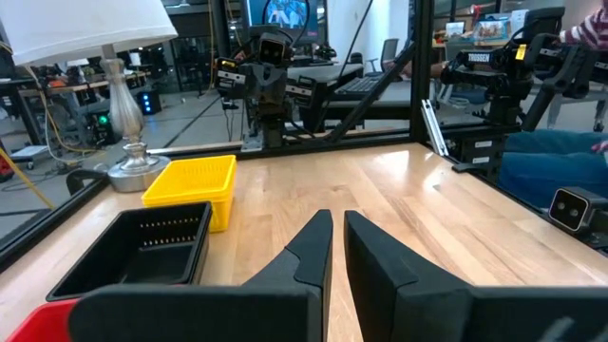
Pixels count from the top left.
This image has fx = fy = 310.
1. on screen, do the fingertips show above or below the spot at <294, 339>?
The fingertips appear above the spot at <294, 339> in the shot.
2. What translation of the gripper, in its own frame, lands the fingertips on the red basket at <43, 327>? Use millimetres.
207 mm left, 130 mm down and 77 mm forward in the gripper frame.
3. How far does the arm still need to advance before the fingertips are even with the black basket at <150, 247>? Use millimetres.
243 mm from the fingertips.
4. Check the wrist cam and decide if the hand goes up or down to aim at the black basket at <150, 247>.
Looks like down.
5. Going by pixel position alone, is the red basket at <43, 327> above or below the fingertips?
The red basket at <43, 327> appears below the fingertips in the image.
